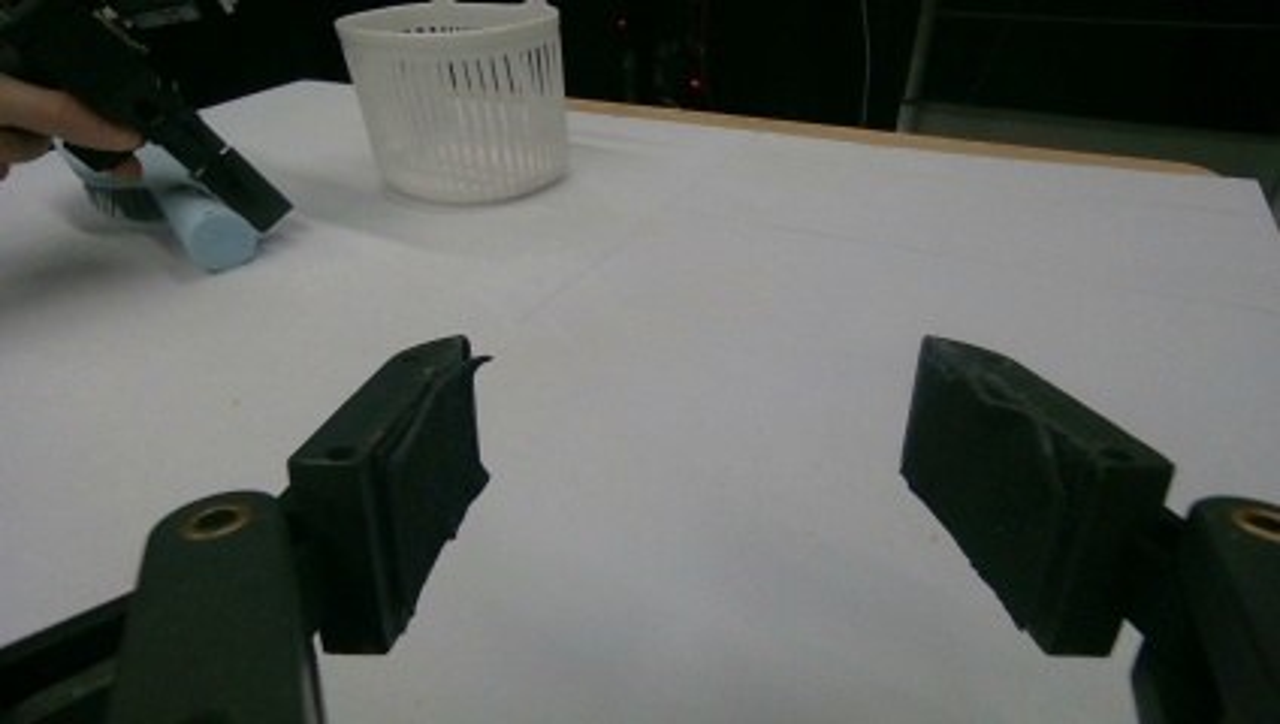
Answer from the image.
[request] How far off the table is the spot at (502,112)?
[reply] ~5.2 centimetres.
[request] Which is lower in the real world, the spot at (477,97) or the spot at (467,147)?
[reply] The spot at (467,147).
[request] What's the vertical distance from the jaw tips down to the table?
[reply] ~7.6 centimetres.
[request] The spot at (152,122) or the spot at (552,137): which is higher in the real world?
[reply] The spot at (152,122).
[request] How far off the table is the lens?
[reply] ~14.8 centimetres.
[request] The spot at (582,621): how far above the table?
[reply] ~0.0 centimetres.
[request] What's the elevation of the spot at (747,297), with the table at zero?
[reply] ~0.0 centimetres.
